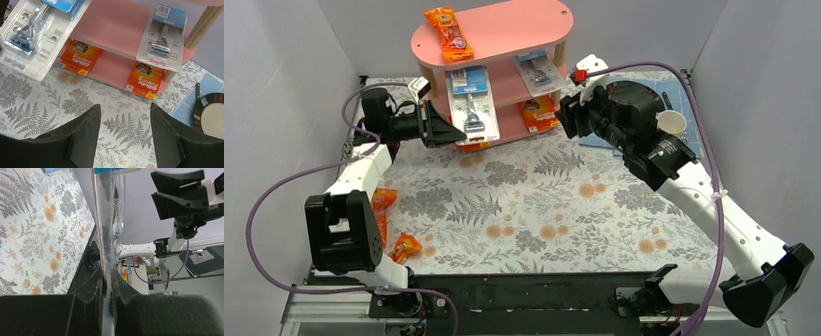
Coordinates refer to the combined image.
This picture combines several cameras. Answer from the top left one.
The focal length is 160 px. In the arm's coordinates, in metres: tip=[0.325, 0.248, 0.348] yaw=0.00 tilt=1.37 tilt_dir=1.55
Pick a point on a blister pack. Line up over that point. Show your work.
Blister pack: at (162, 40)
Going straight down, the gripper lands at: (113, 150)
Offset right in the picture: about 0.099 m
Offset up in the picture: about 0.220 m
Picture right, in the arm's axes = (cos(yaw), sin(yaw)) = (cos(0.00), sin(0.00)) = (1.000, 0.000)
Picture up, in the arm's axes = (-sin(yaw), cos(yaw)) = (0.000, 1.000)
Move = offset right * picture right + offset up * picture up = 0.099 * (1.000, 0.000) + 0.220 * (0.000, 1.000) = (0.099, 0.220) m
Target = tip + move = (0.325, 0.248) + (0.099, 0.220) = (0.424, 0.468) m
Distance to move = sqrt(0.099^2 + 0.220^2) = 0.241 m
Lined up already (within 0.02 m)? 0.241 >= 0.02, so no
